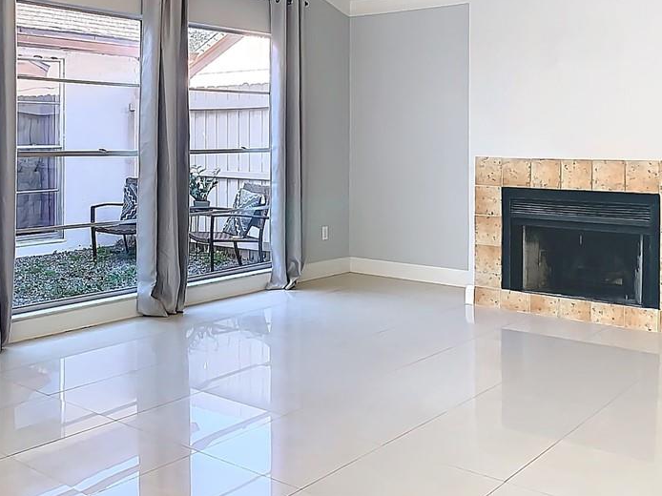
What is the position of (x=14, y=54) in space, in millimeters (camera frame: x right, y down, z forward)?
(-1906, -1162, 4556)

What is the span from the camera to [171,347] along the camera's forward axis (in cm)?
493

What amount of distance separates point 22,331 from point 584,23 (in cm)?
426

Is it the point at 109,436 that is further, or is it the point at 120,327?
the point at 120,327

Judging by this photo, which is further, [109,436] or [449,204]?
[449,204]

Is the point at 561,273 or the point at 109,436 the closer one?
the point at 109,436

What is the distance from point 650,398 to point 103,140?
3.72 meters

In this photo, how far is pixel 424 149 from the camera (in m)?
7.13

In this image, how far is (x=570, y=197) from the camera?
18.9ft

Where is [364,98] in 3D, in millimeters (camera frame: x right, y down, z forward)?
(309, -1429, 7484)

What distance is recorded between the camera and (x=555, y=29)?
18.4ft

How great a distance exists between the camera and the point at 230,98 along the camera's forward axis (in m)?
6.53

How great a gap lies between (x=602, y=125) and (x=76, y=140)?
3586 millimetres

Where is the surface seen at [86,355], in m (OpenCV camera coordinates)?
(-1.45, 0.62, 4.68)

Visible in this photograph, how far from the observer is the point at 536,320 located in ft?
19.1

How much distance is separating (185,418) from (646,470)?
6.27 ft

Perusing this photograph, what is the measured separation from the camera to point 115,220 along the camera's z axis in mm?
5735

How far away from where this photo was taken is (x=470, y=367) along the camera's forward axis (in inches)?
181

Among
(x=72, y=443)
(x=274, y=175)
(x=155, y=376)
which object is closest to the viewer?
(x=72, y=443)

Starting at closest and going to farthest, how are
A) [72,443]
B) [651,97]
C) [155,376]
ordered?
[72,443] → [155,376] → [651,97]

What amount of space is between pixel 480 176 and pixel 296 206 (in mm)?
1579

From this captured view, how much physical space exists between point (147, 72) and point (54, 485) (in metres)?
3.25

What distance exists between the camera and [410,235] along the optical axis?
7354 mm
